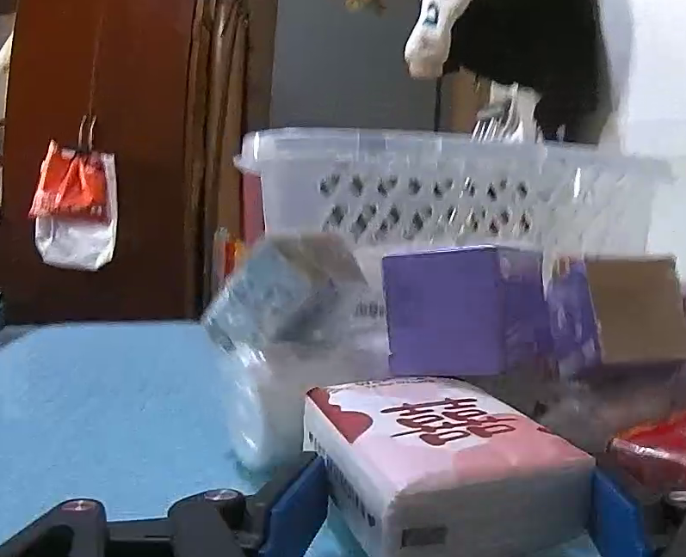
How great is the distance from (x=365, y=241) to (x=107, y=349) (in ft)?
0.602

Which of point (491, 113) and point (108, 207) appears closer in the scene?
point (491, 113)

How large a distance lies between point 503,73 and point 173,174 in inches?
57.13

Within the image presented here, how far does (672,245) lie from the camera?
1.141m

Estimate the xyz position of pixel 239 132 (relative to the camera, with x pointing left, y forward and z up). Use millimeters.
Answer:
(467, 2774, 642)

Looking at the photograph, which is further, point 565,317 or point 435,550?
point 565,317

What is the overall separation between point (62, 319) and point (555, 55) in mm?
2003

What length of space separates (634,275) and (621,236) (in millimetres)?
216

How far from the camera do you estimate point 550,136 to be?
145.8cm

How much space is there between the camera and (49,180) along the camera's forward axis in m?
2.272

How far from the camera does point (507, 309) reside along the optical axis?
0.579 feet

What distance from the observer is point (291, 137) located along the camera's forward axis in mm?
359

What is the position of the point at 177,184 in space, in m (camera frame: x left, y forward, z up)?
(0.645, 2.417, 0.365)

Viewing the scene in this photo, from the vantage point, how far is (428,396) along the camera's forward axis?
159 mm

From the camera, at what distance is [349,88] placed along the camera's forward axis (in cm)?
276.4

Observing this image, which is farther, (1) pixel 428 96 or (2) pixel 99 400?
(1) pixel 428 96

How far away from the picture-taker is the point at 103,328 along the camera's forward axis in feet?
1.511

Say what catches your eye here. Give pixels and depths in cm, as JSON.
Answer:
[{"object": "white perforated basket", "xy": [451, 199], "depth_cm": 37.6}, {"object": "pink-and-white box", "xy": [451, 466], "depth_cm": 12.0}]
